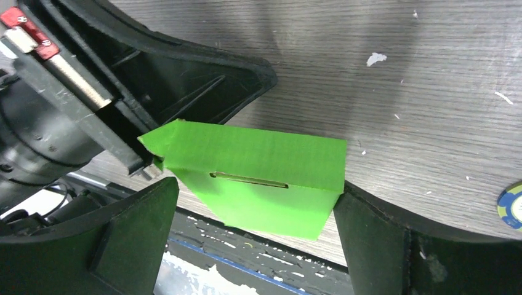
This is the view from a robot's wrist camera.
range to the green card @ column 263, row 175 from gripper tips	3.9 centimetres
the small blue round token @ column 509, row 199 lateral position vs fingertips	14.9 centimetres right
